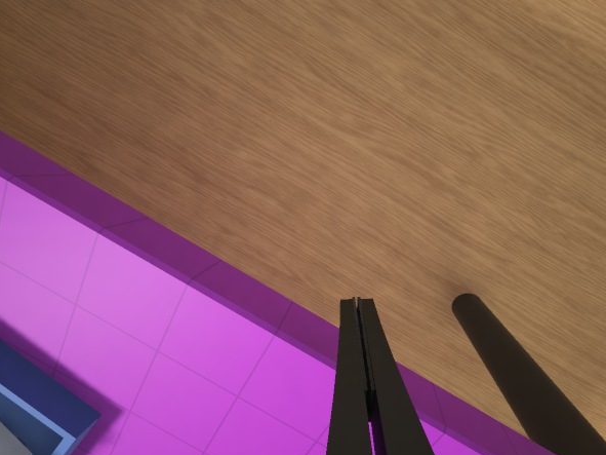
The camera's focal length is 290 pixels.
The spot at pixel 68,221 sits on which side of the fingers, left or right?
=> Left.
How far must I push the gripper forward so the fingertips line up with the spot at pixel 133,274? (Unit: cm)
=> Approx. 1.9cm.
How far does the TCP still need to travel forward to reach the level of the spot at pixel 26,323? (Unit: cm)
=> Approx. 1.9cm.
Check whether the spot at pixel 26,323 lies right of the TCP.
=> No.
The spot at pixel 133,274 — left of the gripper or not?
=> Yes.
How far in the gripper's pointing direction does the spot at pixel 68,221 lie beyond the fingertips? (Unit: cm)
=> Approx. 2.9cm.
